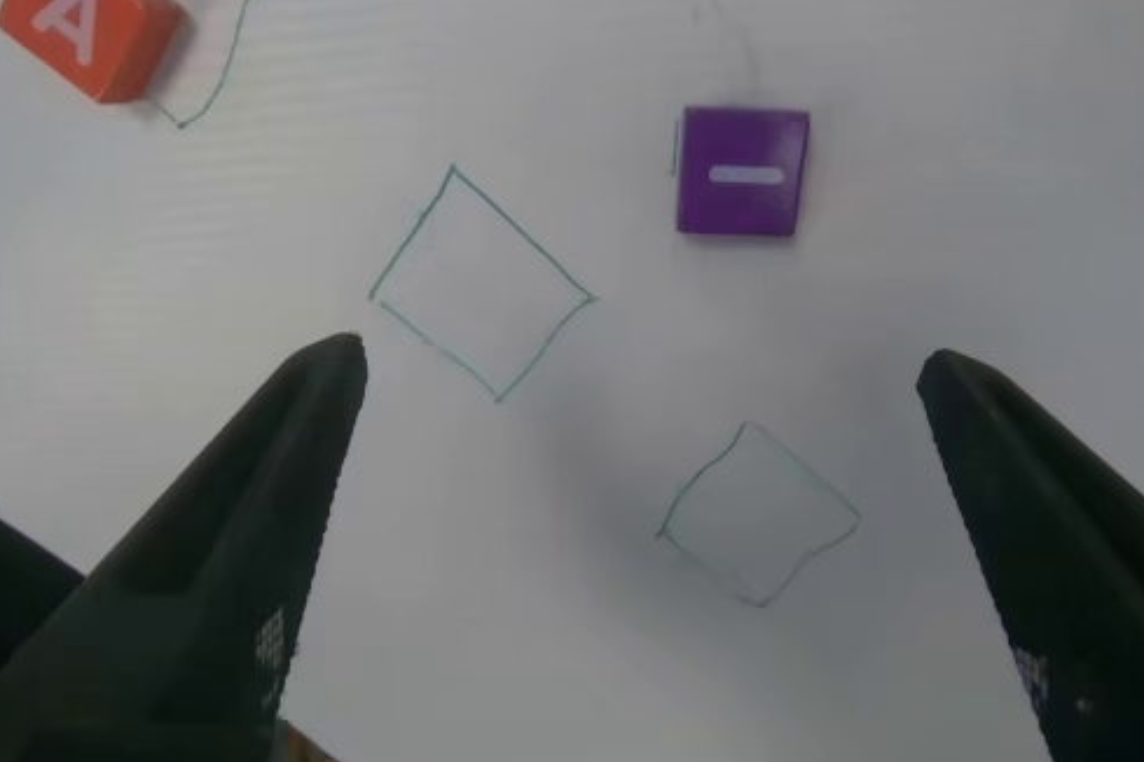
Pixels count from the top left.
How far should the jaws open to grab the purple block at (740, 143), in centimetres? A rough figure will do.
Approximately 3 cm
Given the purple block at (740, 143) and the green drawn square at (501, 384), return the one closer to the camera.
The purple block
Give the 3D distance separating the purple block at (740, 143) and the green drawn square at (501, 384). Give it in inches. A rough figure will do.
Approximately 4 in
